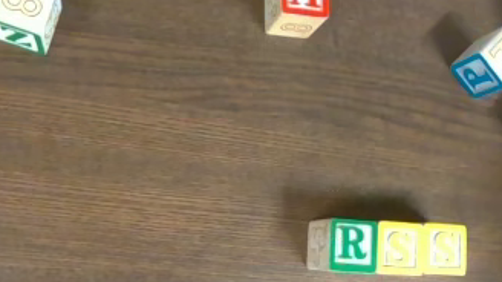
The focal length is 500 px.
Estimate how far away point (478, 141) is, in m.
0.35
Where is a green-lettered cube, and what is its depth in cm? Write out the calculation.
Pixel: (342, 242)
Endpoints: (307, 244), (376, 247)
Size in pixels = sqrt((376 - 307)^2 + (247 - 244)^2) = 69 px
Real size: about 4.0 cm
Distance = focal length * real size / size in pixels = 500 * 4.0 / 69 = 29.0 cm
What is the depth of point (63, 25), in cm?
28.4
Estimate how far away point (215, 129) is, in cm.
30.1
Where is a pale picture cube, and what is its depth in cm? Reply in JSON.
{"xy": [495, 59], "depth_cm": 32.0}
